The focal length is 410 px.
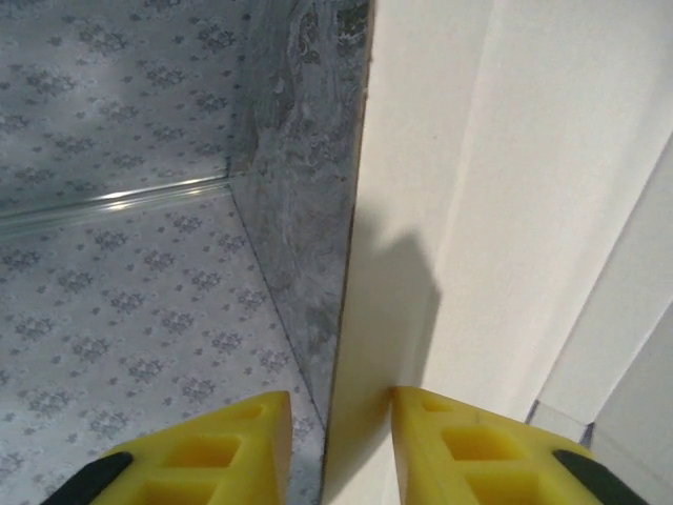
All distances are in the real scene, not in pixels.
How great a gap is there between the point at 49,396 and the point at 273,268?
370mm

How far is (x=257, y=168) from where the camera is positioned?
0.612 meters

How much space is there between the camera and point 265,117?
53.0cm

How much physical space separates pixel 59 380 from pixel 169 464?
2.217ft

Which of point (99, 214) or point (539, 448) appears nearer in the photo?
point (539, 448)

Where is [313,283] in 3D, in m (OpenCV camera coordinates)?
(-0.031, 0.039, 0.529)

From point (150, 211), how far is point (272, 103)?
1.234ft

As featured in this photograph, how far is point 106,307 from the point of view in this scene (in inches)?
25.90

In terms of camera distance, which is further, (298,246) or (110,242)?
(110,242)

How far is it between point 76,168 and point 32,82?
0.177m

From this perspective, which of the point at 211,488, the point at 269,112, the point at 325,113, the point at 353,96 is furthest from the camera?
the point at 269,112

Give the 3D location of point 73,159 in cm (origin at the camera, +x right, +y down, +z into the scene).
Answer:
(-39.8, -14.1, 61.1)

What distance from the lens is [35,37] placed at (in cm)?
43.4

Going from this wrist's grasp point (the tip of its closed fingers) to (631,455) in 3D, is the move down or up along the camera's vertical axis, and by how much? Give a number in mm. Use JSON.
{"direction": "down", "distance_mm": 67}

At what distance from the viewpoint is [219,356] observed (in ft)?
2.236

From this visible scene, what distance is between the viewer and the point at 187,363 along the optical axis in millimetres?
661

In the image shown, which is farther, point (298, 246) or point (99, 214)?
point (99, 214)

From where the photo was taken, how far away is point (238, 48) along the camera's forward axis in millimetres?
548

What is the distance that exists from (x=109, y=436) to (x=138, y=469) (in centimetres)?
65.2

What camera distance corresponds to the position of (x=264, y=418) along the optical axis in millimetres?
76

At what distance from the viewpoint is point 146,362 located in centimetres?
64.4

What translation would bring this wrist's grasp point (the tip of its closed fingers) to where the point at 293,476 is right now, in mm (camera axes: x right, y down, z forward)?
(-70, 315, 548)

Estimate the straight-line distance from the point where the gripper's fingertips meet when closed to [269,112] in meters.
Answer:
0.480

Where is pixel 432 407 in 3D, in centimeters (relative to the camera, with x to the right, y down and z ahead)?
(1.9, 3.1, 8.1)

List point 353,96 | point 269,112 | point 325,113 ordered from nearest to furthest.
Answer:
point 353,96, point 325,113, point 269,112

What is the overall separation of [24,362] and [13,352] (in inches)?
0.87

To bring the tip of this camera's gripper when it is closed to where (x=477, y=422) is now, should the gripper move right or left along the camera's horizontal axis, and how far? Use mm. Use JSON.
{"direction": "right", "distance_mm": 24}
